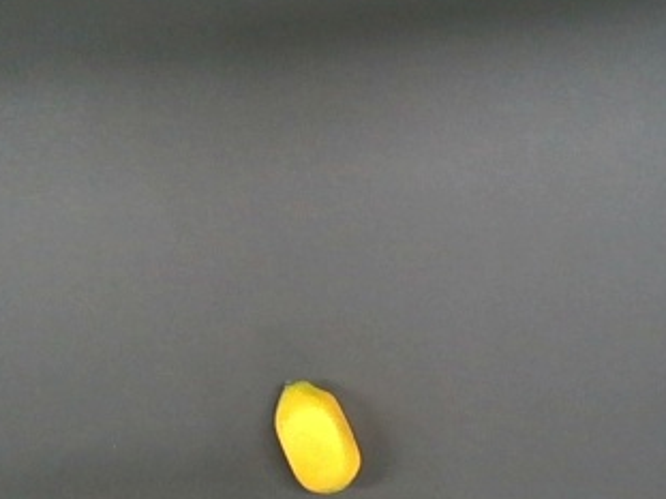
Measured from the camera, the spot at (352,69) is 22.6 inches away.
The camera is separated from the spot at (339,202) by 22.8 inches.
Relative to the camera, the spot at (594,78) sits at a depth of 22.1 inches.
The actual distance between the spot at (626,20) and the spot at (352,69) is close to 7.1 inches.
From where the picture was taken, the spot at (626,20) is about 21.9 inches away.
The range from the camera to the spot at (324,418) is 21.4 inches.
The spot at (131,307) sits 23.5 inches from the camera.
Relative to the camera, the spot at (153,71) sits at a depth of 23.0 inches.
